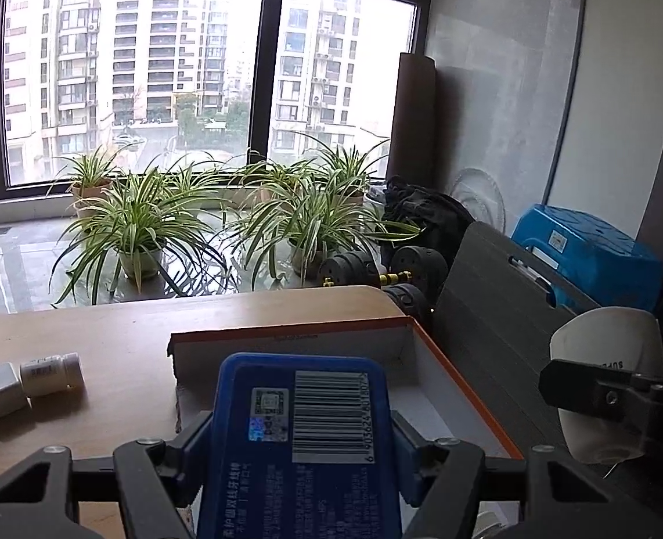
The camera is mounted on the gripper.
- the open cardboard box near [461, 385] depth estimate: 34 cm.
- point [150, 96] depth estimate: 163 cm.
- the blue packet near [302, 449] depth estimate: 12 cm.
